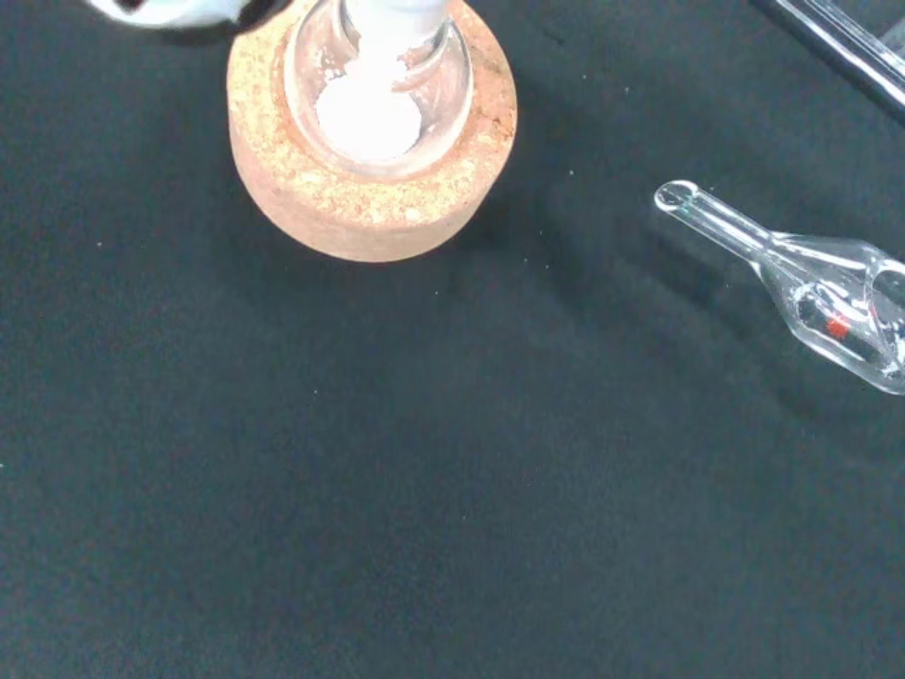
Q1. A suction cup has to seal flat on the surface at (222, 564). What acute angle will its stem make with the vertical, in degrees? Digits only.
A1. 0

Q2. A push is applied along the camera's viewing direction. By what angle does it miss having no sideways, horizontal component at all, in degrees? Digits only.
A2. 19

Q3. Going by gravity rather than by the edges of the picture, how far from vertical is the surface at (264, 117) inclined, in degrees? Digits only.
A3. 79

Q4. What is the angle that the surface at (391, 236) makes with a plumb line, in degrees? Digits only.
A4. 2

